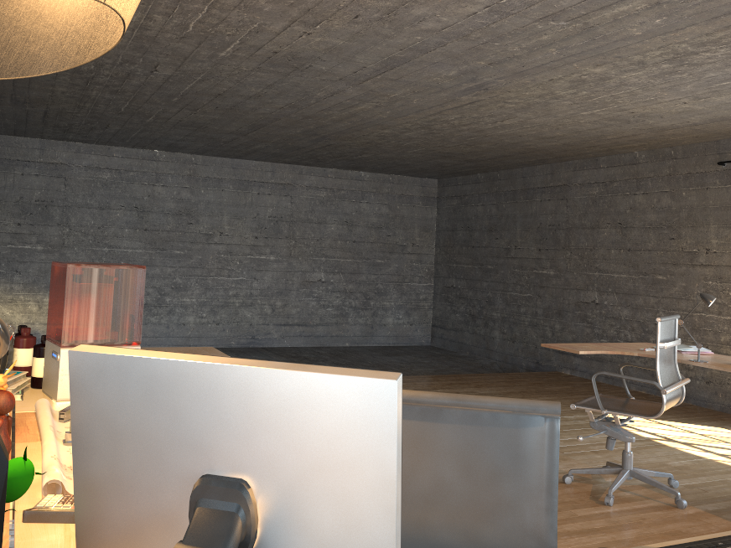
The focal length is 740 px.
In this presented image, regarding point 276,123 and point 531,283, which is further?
point 531,283

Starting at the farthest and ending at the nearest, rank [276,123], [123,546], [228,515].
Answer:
[276,123], [123,546], [228,515]

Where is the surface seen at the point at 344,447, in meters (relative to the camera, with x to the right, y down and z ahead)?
(-0.03, 0.22, 0.96)

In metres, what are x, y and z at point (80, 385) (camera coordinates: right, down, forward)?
(-0.40, 0.15, 1.05)

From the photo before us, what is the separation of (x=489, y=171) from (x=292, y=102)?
4.71 meters

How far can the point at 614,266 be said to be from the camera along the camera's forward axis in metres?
8.09

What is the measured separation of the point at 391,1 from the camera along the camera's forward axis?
3.51m

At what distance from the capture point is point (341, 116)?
6.59 metres

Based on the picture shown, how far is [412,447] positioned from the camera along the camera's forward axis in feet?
4.81

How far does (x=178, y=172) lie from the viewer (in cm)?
985

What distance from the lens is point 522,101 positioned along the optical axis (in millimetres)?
5627

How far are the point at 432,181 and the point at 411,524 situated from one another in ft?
33.7

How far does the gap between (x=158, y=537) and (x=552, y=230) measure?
8.44 m

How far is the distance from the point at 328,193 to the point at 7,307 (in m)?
4.44

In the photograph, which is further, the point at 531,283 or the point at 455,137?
the point at 531,283

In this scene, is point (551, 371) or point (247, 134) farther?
point (551, 371)

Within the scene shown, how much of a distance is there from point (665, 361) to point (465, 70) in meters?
2.17

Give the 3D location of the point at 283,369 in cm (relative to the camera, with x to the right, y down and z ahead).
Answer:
(-10, 12, 96)

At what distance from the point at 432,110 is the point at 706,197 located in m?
2.90

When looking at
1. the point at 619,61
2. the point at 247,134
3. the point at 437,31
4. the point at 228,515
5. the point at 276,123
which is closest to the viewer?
the point at 228,515

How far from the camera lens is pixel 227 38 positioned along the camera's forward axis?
431 centimetres

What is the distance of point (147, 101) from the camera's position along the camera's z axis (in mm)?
6375

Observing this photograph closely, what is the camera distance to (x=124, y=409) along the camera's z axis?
1.04 meters
